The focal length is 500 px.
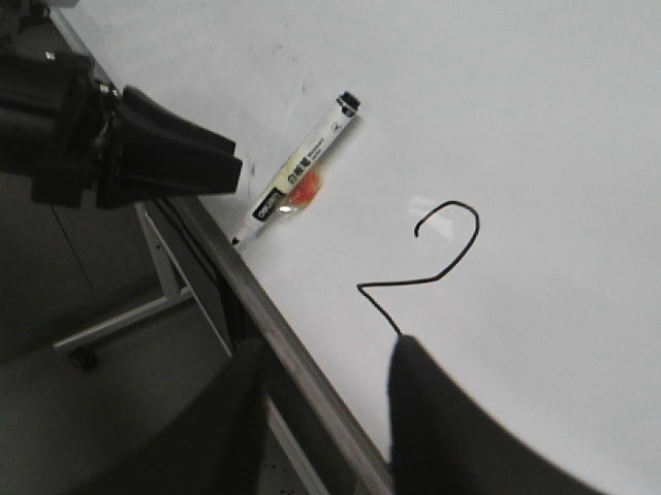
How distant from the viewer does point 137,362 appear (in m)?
1.301

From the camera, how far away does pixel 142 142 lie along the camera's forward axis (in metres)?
0.262

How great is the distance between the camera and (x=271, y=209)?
0.353m

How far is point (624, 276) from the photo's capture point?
0.748ft

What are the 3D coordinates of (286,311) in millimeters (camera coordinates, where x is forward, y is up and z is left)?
(348, -52, 33)

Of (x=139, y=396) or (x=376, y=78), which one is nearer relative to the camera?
(x=376, y=78)

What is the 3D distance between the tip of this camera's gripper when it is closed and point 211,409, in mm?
42

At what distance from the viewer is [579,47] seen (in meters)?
0.258

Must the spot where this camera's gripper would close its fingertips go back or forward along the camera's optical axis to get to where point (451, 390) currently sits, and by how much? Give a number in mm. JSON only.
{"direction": "back", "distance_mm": 27}

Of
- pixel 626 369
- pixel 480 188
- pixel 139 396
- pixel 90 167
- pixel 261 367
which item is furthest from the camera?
pixel 139 396

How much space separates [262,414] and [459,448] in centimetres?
3.5

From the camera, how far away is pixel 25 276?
44.23 inches

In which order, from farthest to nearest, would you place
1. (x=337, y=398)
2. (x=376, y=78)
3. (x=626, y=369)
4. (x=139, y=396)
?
(x=139, y=396) > (x=376, y=78) > (x=337, y=398) > (x=626, y=369)

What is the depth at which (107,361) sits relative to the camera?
4.274 ft

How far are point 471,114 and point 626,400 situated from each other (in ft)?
0.535

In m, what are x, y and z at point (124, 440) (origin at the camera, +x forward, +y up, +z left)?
(1.172, -0.469, 0.483)

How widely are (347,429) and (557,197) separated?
173mm

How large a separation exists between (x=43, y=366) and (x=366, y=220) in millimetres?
1273

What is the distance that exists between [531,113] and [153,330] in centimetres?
128.0

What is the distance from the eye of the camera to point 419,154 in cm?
30.5

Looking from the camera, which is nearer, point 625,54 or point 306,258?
point 625,54

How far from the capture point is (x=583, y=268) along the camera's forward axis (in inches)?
9.40

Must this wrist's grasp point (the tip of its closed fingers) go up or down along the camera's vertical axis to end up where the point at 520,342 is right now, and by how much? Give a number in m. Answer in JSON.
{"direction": "down", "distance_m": 0.020}

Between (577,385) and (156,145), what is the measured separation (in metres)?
0.236

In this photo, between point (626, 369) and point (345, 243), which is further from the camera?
point (345, 243)

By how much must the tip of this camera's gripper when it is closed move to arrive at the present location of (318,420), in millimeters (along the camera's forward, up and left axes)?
(197, -82, 11)

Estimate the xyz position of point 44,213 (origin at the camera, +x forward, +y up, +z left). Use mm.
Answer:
(1037, 47, 588)
